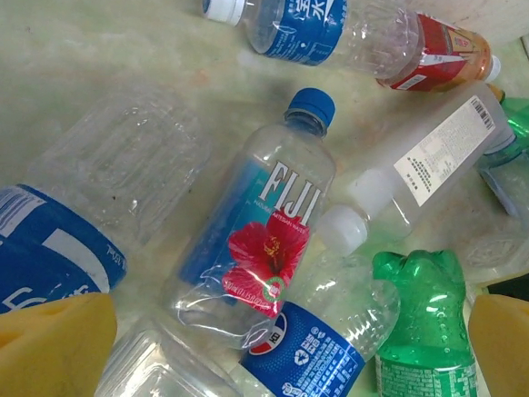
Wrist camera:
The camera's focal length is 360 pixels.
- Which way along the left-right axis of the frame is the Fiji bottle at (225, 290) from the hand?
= left
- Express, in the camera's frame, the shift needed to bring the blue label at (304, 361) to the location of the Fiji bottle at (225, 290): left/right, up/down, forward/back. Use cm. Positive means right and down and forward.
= [-3.8, -3.6, -0.3]
